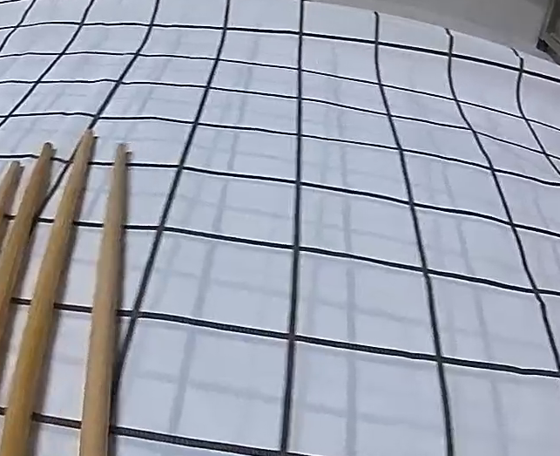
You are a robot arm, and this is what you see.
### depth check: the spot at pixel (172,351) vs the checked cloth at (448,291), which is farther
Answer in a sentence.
Of the spot at pixel (172,351) and the checked cloth at (448,291), the one sitting further away is the checked cloth at (448,291).

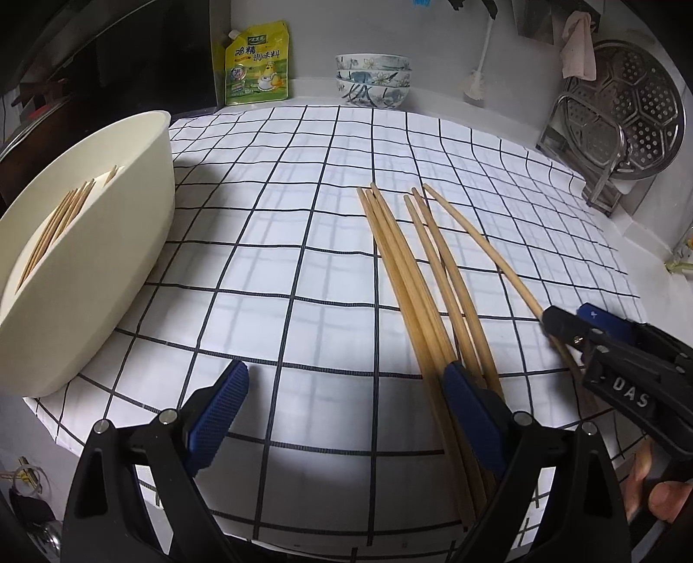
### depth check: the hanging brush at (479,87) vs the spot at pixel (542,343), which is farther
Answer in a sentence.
Of the hanging brush at (479,87) and the spot at pixel (542,343), the one sitting further away is the hanging brush at (479,87).

